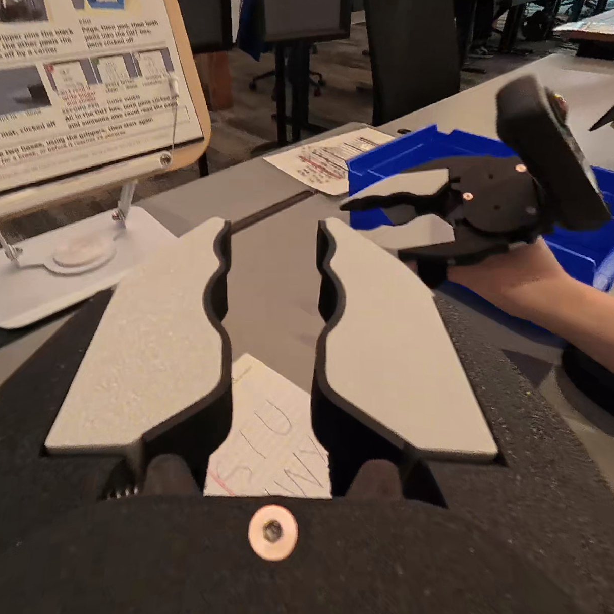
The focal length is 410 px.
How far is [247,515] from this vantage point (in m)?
0.055

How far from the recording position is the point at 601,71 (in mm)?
1348

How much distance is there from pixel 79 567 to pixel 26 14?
44.5 cm

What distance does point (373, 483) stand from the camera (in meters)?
0.063

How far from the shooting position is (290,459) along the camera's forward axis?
0.334 metres

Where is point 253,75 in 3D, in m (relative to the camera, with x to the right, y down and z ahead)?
(-0.551, -2.334, 3.717)

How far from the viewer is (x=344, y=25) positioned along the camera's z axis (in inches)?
35.77

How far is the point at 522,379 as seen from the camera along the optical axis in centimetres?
8.1

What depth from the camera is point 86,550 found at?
50mm

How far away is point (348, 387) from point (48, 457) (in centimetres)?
4.9

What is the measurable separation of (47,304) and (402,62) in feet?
4.023

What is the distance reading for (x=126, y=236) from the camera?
1.741 feet

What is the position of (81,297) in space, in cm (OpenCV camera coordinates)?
(-25.7, -1.4, 44.2)
